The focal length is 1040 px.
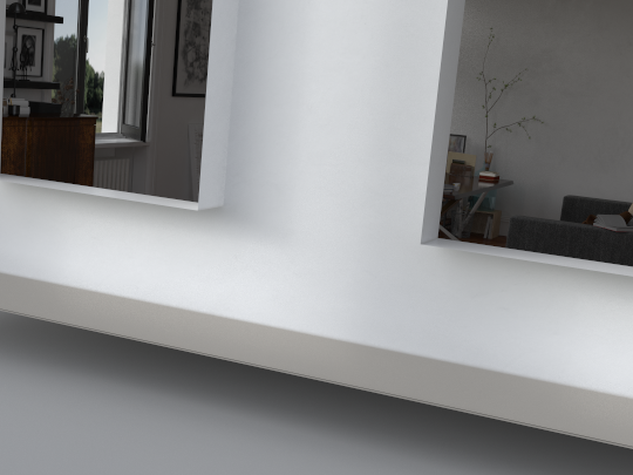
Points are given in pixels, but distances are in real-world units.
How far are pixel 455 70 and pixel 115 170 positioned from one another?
17.0 feet

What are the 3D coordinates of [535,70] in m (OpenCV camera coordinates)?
(2.47, -1.88, 12.02)

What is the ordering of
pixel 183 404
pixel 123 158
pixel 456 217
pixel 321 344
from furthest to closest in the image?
pixel 456 217 → pixel 123 158 → pixel 183 404 → pixel 321 344

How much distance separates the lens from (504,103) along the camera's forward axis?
1219 cm

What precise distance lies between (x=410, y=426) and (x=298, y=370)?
3.07ft

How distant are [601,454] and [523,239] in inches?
109

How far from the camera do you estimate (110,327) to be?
6376 millimetres

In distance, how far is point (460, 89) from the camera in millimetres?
12377

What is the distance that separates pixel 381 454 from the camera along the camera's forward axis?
5858mm

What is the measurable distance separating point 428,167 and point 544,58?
698cm

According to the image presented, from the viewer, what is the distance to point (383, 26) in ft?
18.0

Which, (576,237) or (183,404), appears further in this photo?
(576,237)

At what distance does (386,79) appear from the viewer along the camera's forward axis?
217 inches

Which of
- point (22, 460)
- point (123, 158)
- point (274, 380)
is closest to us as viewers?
point (22, 460)

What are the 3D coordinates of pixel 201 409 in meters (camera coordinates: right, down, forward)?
(-0.71, 1.06, 6.31)

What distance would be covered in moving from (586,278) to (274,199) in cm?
174

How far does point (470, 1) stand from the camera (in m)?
12.2

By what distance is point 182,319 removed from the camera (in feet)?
20.2

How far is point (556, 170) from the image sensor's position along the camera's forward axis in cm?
1204

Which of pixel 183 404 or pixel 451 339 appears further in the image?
pixel 183 404

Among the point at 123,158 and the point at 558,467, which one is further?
the point at 123,158

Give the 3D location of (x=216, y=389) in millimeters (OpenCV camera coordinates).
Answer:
(-654, 995, 6727)

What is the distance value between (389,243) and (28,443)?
222 cm
